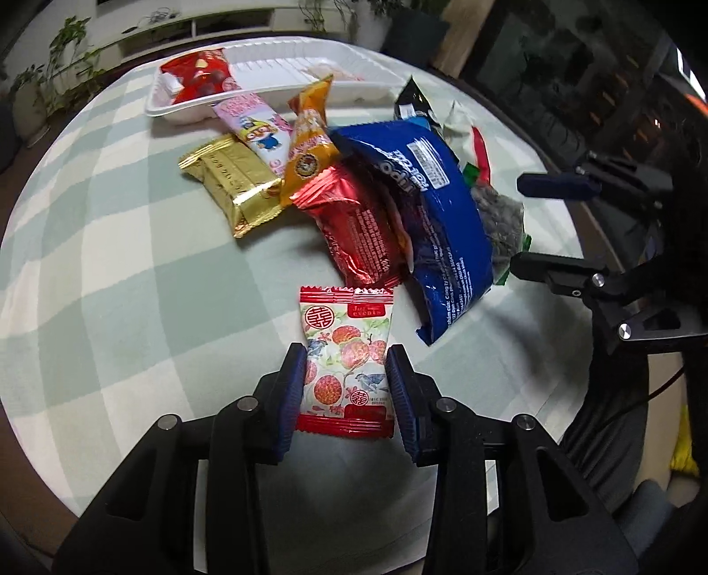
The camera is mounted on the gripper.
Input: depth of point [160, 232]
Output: It's roughly 134 mm from the lens.
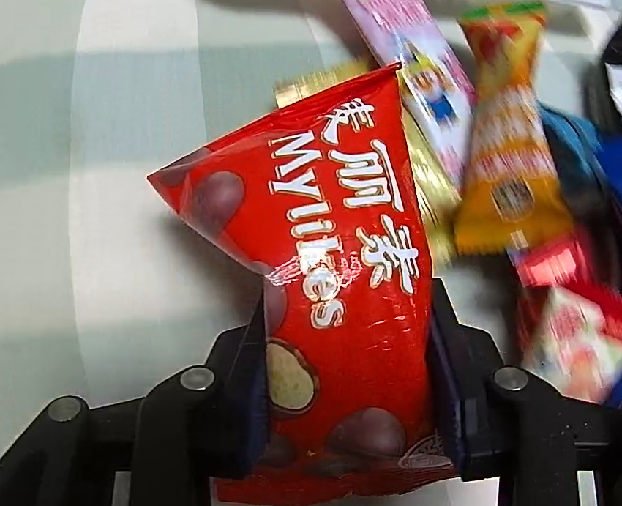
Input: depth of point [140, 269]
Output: It's roughly 147 mm from the lens.
